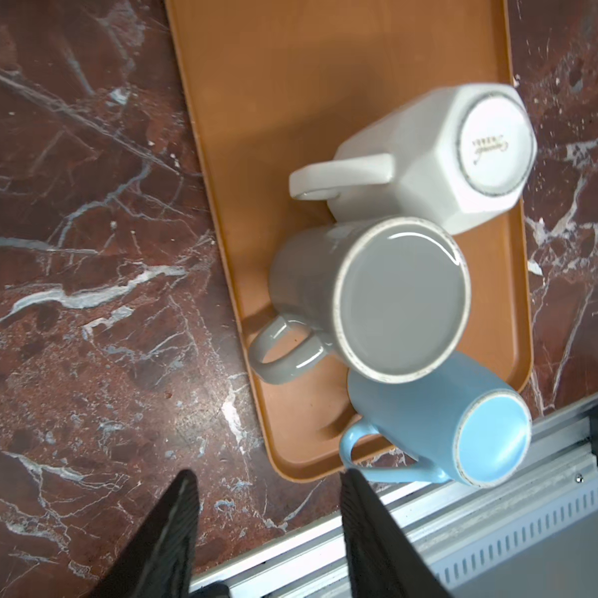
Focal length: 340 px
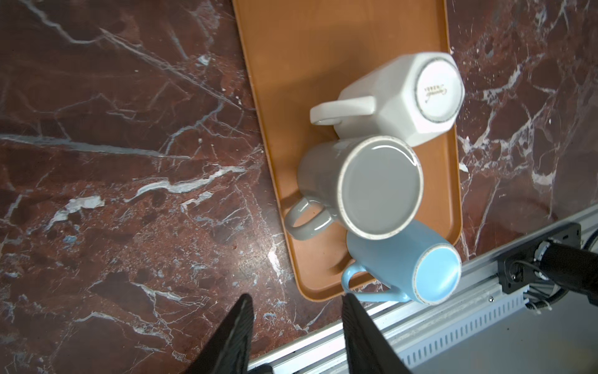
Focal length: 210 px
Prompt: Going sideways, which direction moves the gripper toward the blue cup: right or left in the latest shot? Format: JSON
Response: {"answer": "right"}

